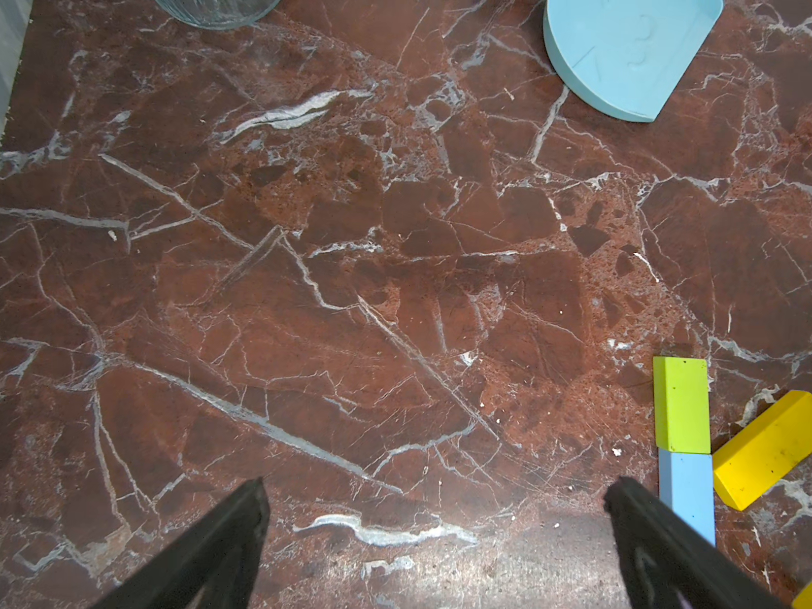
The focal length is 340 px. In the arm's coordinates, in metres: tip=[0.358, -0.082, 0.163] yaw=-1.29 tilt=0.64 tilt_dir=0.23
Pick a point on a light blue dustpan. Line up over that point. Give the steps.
Light blue dustpan: at (621, 47)
Spot straight below the gripper: (431, 415)
Offset right in the picture ≈ 0.158 m
Offset up in the picture ≈ 0.276 m
Picture right, in the arm's axes = (cos(yaw), sin(yaw)) = (cos(-1.29), sin(-1.29)) = (0.277, -0.961)
Picture up, in the arm's axes = (-sin(yaw), cos(yaw)) = (0.961, 0.277)
Move = offset right × picture right + offset up × picture up = 0.158 × (0.277, -0.961) + 0.276 × (0.961, 0.277) = (0.309, -0.075) m
New position = tip + move = (0.358, -0.082) + (0.309, -0.075) = (0.667, -0.157) m
Distance to move = √(0.309² + (-0.075)²) = 0.318 m
Lined up before moving (within 0.02 m)? 0.318 ≥ 0.02, so no
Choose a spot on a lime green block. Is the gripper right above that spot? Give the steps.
Lime green block: at (682, 421)
Spot straight below the gripper: (431, 415)
Offset right in the picture ≈ 0.173 m
Offset up in the picture ≈ -0.004 m
Picture right, in the arm's axes = (cos(yaw), sin(yaw)) = (cos(-1.29), sin(-1.29)) = (0.277, -0.961)
Picture up, in the arm's axes = (-sin(yaw), cos(yaw)) = (0.961, 0.277)
Move = offset right × picture right + offset up × picture up = 0.173 × (0.277, -0.961) + (-0.004) × (0.961, 0.277) = (0.044, -0.167) m
New position = tip + move = (0.358, -0.082) + (0.044, -0.167) = (0.402, -0.249) m
Distance to move = √(0.044² + (-0.167)²) = 0.173 m
Lined up (within 0.02 m)? 0.173 ≥ 0.02, so no
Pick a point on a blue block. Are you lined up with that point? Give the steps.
Blue block: at (685, 472)
Spot straight below the gripper: (431, 415)
Offset right in the picture ≈ 0.172 m
Offset up in the picture ≈ -0.035 m
Picture right, in the arm's axes = (cos(yaw), sin(yaw)) = (cos(-1.29), sin(-1.29)) = (0.277, -0.961)
Picture up, in the arm's axes = (-sin(yaw), cos(yaw)) = (0.961, 0.277)
Move = offset right × picture right + offset up × picture up = 0.172 × (0.277, -0.961) + (-0.035) × (0.961, 0.277) = (0.014, -0.175) m
New position = tip + move = (0.358, -0.082) + (0.014, -0.175) = (0.372, -0.257) m
Distance to move = √(0.014² + (-0.175)²) = 0.176 m
Lined up (within 0.02 m)? 0.176 ≥ 0.02, so no
